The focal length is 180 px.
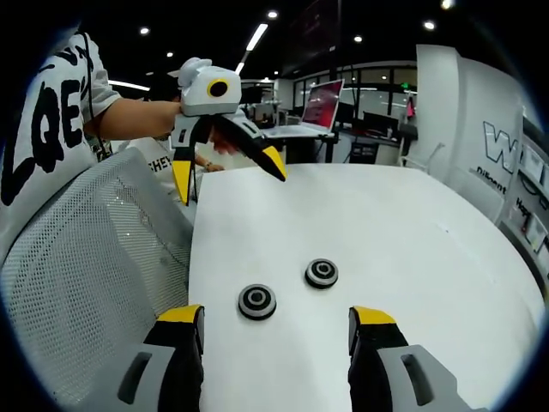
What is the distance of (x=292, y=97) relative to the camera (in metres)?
4.284

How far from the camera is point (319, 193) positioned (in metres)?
0.442

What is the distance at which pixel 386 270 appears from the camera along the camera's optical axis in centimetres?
23.9

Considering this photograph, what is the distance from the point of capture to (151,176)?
25.0cm

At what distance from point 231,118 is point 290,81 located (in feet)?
17.363

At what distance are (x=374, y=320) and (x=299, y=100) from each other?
5378 millimetres

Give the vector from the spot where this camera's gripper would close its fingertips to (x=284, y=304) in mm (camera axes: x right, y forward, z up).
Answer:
(5, 74, -40)

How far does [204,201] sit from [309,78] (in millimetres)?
5233

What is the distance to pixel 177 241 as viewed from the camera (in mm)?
270

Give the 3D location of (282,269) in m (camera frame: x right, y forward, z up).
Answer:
(0.009, 0.244, -0.070)

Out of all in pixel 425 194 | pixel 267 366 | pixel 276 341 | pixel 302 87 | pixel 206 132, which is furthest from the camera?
pixel 302 87

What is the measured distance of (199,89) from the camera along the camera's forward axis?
15.8cm

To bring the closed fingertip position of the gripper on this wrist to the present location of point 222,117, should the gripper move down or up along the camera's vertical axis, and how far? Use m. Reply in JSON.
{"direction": "up", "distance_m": 0.198}

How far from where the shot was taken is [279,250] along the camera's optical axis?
27.7 centimetres

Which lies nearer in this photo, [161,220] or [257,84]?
[161,220]

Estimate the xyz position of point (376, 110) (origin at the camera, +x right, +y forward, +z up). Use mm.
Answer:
(1990, 2746, 2174)

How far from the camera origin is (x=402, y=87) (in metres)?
2.008

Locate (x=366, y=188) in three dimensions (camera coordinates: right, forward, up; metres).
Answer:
(0.274, 0.498, 0.093)

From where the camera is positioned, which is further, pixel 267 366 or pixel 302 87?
pixel 302 87

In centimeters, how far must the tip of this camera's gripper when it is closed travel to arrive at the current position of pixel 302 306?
8.7

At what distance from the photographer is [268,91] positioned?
399.7 centimetres

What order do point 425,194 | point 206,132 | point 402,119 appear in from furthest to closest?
1. point 402,119
2. point 425,194
3. point 206,132

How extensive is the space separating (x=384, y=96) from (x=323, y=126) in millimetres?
3297

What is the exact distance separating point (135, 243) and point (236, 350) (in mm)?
179

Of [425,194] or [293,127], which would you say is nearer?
[425,194]

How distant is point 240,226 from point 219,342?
0.677 feet

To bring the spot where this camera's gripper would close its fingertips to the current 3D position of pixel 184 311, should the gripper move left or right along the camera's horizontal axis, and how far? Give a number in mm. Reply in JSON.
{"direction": "left", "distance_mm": 58}
